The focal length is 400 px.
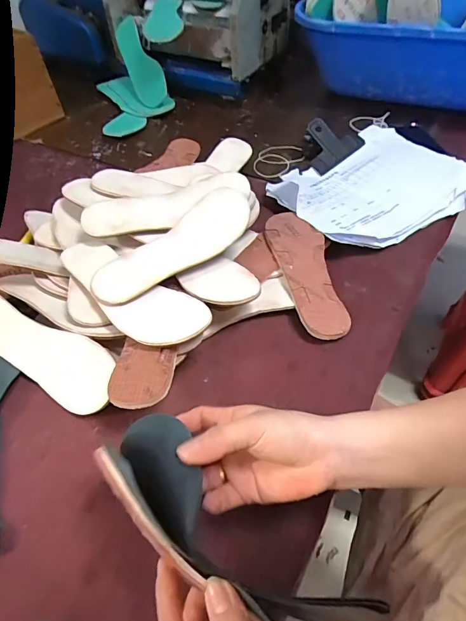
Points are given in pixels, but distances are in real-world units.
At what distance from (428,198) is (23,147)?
79.2 centimetres

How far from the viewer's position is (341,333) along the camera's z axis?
0.48 metres

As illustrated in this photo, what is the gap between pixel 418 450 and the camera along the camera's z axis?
29.6cm

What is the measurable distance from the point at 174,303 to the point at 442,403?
283mm

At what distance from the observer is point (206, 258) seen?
50.4cm

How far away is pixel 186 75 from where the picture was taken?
91.5 centimetres

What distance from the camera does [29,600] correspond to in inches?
13.41

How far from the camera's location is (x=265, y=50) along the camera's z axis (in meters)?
0.90

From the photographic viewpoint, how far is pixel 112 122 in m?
0.88

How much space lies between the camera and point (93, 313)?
475 millimetres

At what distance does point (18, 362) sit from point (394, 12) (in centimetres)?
86.7

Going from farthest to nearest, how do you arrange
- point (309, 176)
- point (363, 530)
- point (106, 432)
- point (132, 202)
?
point (309, 176) → point (132, 202) → point (363, 530) → point (106, 432)

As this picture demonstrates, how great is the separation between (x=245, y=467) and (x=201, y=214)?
0.34 m

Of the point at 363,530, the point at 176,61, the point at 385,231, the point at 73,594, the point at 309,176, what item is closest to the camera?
the point at 73,594

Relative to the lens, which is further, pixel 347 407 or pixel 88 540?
pixel 347 407

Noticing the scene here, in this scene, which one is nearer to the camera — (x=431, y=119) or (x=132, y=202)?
(x=132, y=202)

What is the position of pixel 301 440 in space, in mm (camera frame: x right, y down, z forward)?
(51, 96, 296)

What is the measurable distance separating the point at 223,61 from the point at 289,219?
0.49 meters

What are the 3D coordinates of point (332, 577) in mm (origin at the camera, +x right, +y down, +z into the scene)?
(224, 601, 903)

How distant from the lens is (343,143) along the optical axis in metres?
0.73

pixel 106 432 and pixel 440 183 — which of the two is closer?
pixel 106 432

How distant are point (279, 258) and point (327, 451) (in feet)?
0.99

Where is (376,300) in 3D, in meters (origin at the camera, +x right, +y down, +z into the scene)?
(0.191, -0.013, 0.534)
